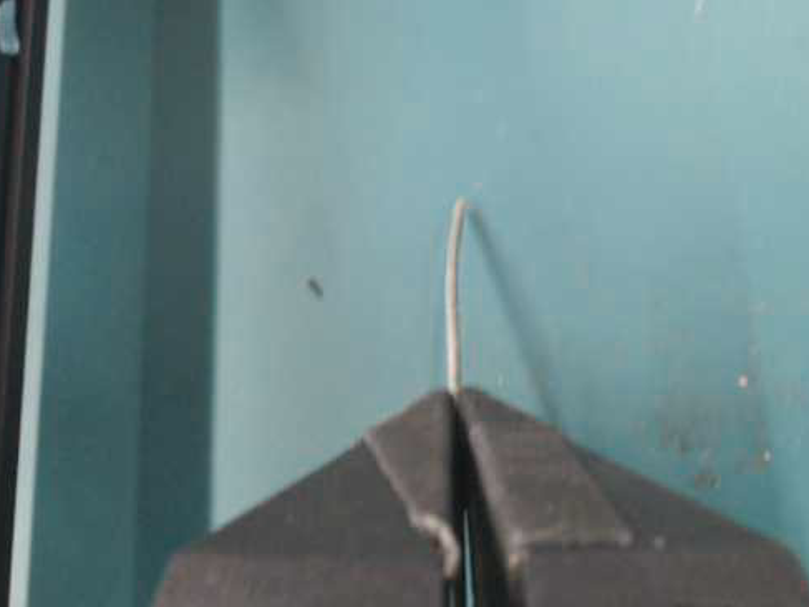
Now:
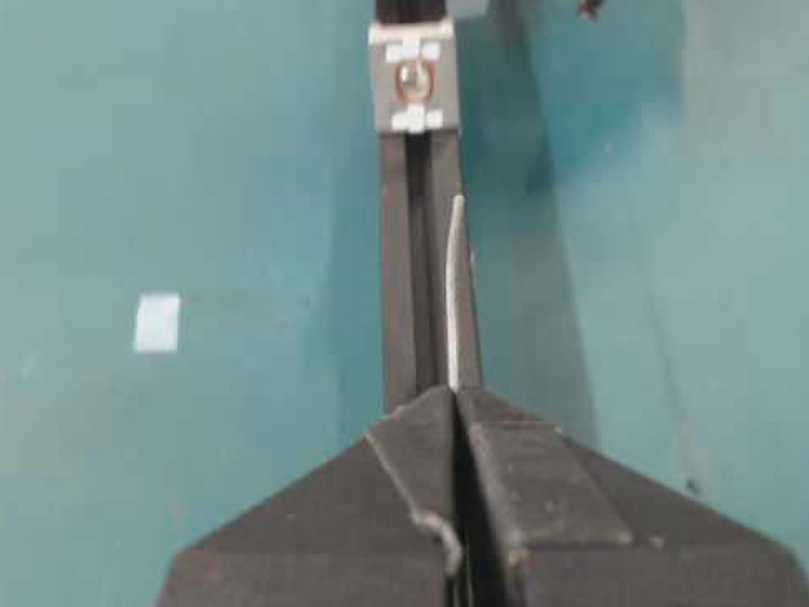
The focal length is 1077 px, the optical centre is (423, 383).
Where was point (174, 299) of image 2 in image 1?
out of view
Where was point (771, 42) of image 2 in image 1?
out of view
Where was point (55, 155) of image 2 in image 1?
out of view
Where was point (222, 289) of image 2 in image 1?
out of view
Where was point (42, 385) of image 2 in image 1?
out of view
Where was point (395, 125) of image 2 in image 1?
out of view
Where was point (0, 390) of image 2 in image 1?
out of view
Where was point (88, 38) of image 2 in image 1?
out of view
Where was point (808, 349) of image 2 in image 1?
[489, 93]
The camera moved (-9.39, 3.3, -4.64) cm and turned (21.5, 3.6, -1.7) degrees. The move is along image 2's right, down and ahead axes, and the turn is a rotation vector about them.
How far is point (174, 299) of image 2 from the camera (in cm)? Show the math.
In image 1: out of view, so can't triangulate
Depth by eye ≈ 27.7 cm
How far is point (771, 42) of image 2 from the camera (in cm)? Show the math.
In image 1: out of view, so can't triangulate
Depth by eye ≈ 33.1 cm
